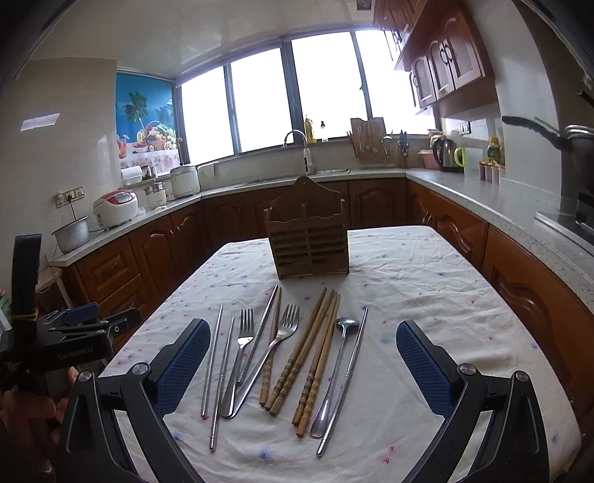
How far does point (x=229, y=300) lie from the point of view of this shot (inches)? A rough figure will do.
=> 15in.
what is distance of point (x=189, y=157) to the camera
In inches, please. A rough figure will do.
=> 77in.
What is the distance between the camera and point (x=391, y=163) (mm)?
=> 1420mm.
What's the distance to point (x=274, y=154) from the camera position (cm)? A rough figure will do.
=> 173cm.
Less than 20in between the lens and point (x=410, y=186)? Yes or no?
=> No.
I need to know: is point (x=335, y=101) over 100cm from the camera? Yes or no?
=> Yes.
